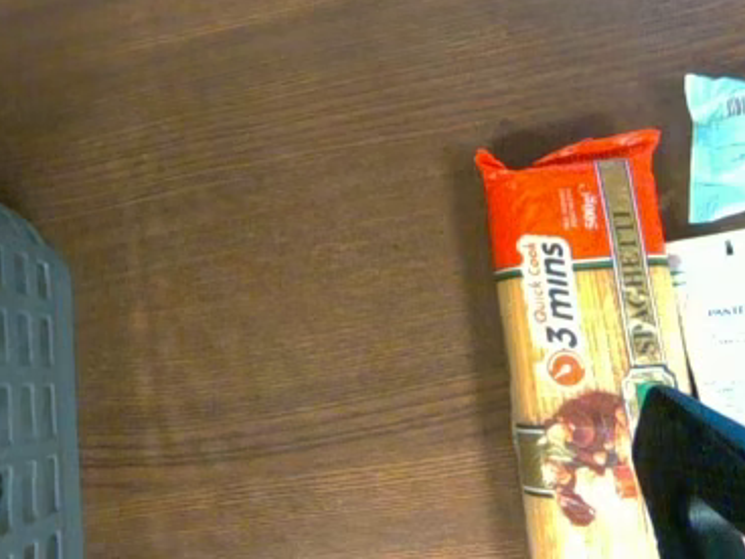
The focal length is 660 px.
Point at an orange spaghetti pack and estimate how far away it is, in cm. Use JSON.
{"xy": [586, 288], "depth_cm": 32.0}
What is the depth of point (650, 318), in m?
0.313
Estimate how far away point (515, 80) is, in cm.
39.2
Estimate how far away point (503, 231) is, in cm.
34.2
